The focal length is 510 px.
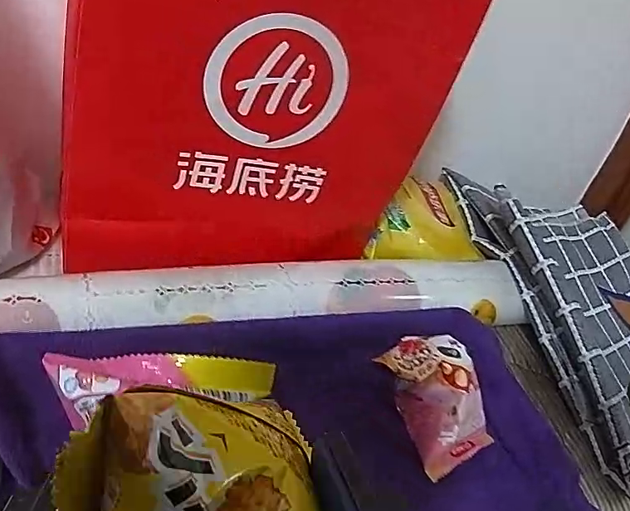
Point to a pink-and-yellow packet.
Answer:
(124, 377)

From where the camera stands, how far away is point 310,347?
1.018 feet

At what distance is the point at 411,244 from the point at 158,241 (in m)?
0.207

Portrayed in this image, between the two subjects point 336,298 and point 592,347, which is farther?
point 592,347

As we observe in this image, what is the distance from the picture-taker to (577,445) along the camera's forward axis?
1.199ft

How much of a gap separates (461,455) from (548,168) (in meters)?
0.452

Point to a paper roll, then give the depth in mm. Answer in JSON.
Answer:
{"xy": [82, 309], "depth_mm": 245}

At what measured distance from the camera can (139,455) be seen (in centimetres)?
7.5

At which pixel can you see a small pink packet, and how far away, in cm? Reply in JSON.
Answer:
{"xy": [439, 411], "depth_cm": 28.3}

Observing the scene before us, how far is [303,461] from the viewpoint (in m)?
0.097

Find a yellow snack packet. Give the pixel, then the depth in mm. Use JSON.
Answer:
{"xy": [206, 504], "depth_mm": 76}

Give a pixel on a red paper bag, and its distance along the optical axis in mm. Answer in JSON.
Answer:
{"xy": [257, 69], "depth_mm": 264}

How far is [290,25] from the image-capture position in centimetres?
25.3

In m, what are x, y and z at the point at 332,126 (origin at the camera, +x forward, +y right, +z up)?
(0.305, 0.012, 0.078)

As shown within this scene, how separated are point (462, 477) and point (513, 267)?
0.717 feet

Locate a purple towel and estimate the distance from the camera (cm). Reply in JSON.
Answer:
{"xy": [531, 484], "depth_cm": 28.9}

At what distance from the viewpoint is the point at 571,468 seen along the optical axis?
280mm

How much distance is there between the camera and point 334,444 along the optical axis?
0.327 ft

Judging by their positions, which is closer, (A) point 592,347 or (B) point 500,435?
(B) point 500,435

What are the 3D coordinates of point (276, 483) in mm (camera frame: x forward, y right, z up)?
(85, -6, -41)

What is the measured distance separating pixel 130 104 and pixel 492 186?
0.457m

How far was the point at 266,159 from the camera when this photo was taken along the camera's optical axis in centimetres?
30.5

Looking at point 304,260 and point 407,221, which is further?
point 407,221
